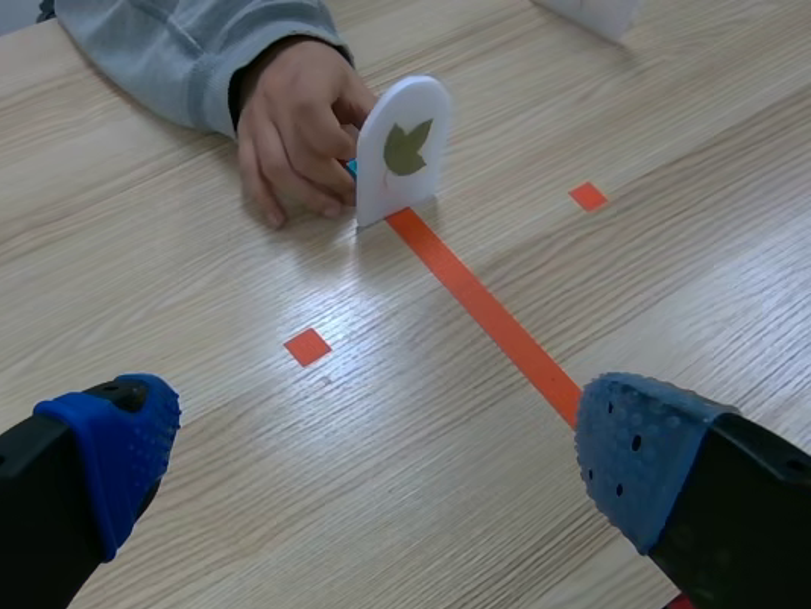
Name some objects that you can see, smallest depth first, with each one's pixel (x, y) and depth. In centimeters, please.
- orange tape strip: [523, 350]; 33.8 cm
- orange tape square: [307, 347]; 34.1 cm
- orange tape square: [586, 195]; 39.1 cm

